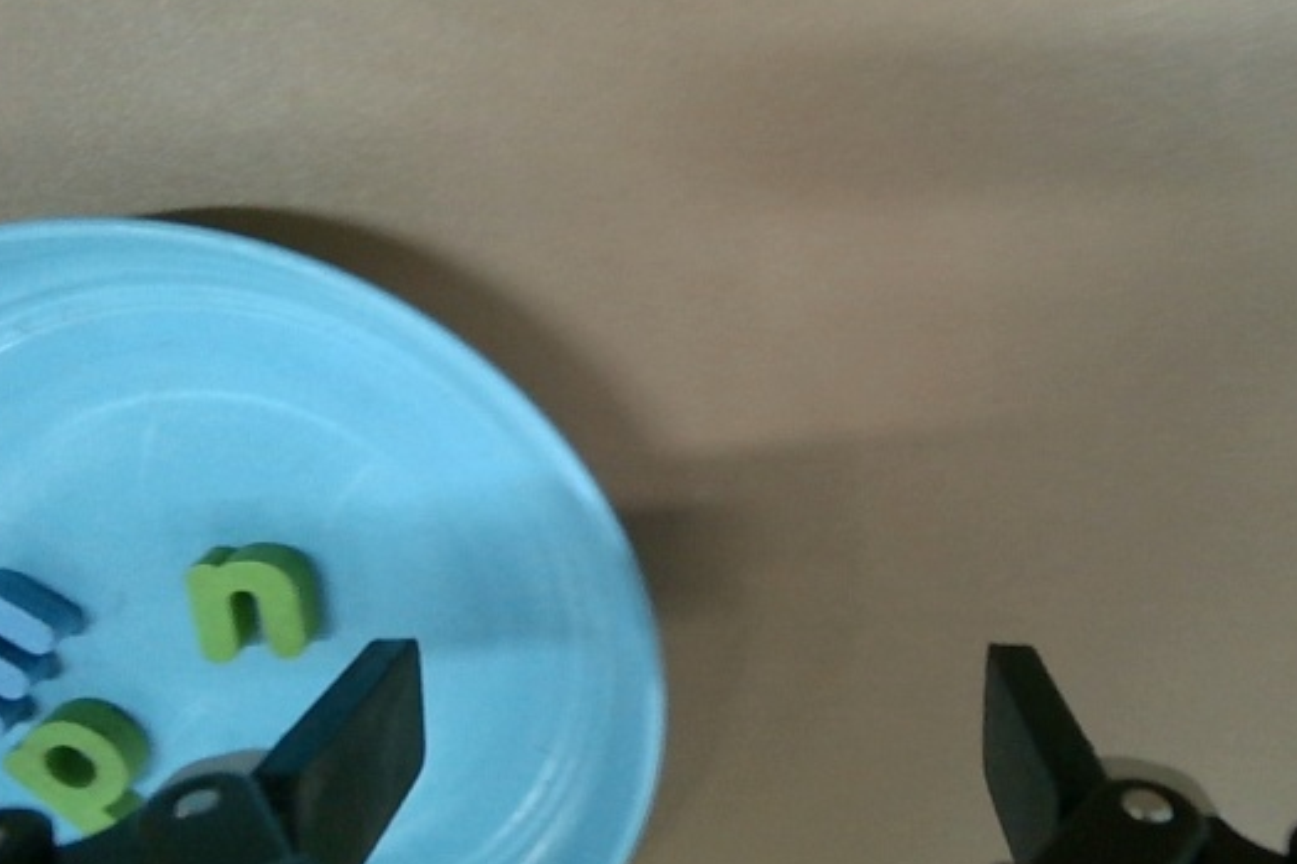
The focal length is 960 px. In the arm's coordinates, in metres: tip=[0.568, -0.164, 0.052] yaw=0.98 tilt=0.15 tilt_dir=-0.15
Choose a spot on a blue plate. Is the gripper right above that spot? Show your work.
Blue plate: pixel (186, 392)
Going straight down, the gripper lands at: (701, 549)
Offset right in the image ≈ -0.107 m
Offset up in the image ≈ 0.044 m
Image right, in the arm's axes = (cos(yaw), sin(yaw)) = (cos(0.98), sin(0.98)) = (0.557, 0.830)
Image up, in the arm's axes = (-sin(yaw), cos(yaw)) = (-0.830, 0.557)
Move = offset right * image right + offset up * image up = -0.107 * (0.557, 0.830) + 0.044 * (-0.830, 0.557) = (-0.096, -0.064) m
Goal = tip + move = (0.568, -0.164) + (-0.096, -0.064) = (0.472, -0.228) m
Distance to move = sqrt((-0.096)^2 + (-0.064)^2) = 0.115 m
Lined up (within 0.02 m)? 0.115 >= 0.02, so no
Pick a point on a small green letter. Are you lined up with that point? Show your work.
Small green letter: pixel (263, 583)
Going straight down, the gripper lands at: (701, 549)
Offset right in the image ≈ -0.092 m
Offset up in the image ≈ 0.003 m
Image right, in the arm's axes = (cos(yaw), sin(yaw)) = (cos(0.98), sin(0.98)) = (0.557, 0.830)
Image up, in the arm's axes = (-sin(yaw), cos(yaw)) = (-0.830, 0.557)
Move = offset right * image right + offset up * image up = -0.092 * (0.557, 0.830) + 0.003 * (-0.830, 0.557) = (-0.054, -0.075) m
Goal = tip + move = (0.568, -0.164) + (-0.054, -0.075) = (0.514, -0.239) m
Distance to move = sqrt((-0.054)^2 + (-0.075)^2) = 0.092 m
Lined up (within 0.02 m)? 0.092 >= 0.02, so no
